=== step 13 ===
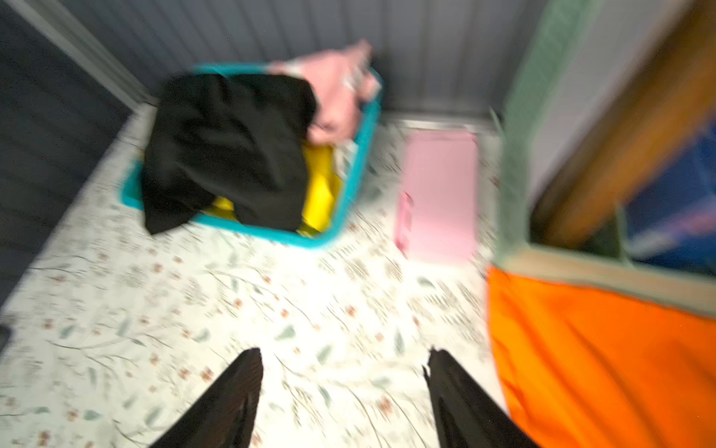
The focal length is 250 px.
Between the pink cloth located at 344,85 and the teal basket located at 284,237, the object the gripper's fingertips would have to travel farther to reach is the pink cloth.
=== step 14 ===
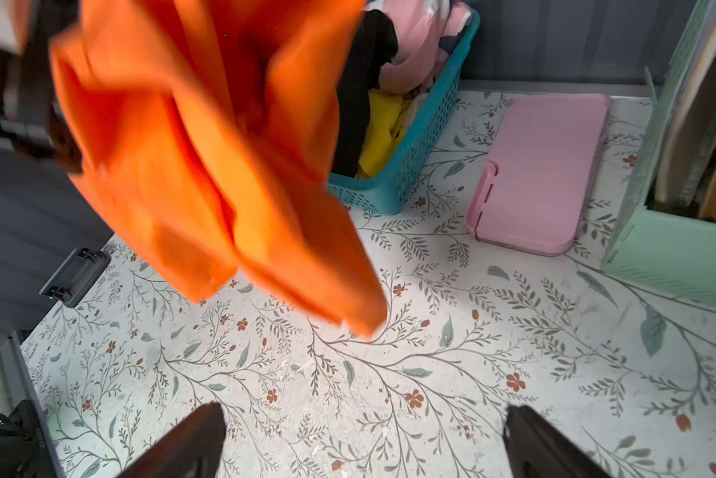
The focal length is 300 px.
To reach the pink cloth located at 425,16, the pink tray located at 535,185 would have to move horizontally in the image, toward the left.
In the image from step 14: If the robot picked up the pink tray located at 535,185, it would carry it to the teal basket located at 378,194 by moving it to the left in the frame.
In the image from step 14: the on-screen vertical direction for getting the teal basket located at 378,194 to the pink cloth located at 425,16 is up
